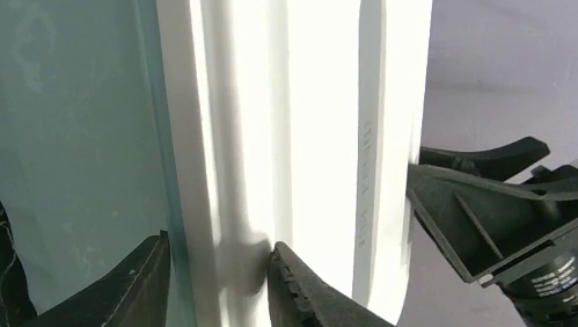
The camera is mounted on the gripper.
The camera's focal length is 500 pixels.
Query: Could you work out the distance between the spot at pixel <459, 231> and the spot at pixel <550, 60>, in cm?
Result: Roughly 35 centimeters in a straight line.
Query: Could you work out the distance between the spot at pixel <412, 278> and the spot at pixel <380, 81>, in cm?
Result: Roughly 53 centimeters in a straight line.
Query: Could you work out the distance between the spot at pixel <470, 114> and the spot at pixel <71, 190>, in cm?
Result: Roughly 55 centimeters in a straight line.
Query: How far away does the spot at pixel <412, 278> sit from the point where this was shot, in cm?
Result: 72 centimeters or so.
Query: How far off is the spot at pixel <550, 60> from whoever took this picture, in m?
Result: It's roughly 0.58 meters from the lens.
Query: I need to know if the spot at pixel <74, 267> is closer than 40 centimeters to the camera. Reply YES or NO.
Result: YES.
